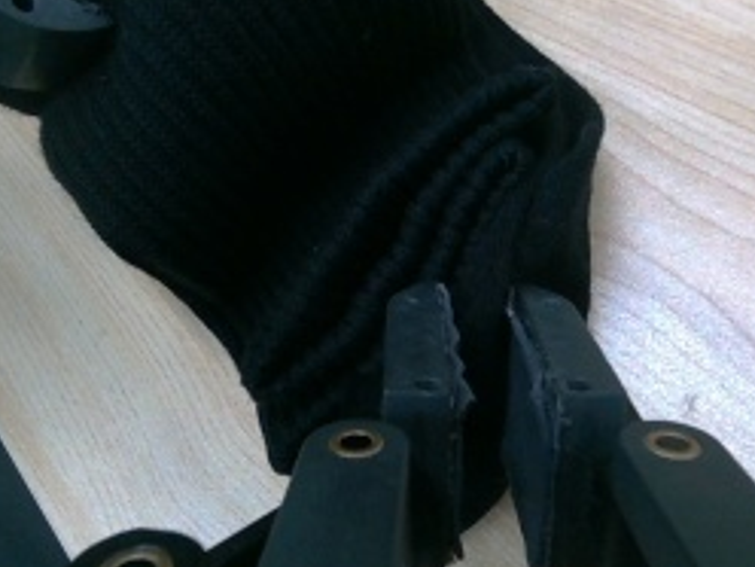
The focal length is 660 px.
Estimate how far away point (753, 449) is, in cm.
11.0
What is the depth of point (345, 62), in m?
0.104
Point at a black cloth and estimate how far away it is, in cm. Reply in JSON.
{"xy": [321, 141], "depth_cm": 10.9}
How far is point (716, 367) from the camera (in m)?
0.116
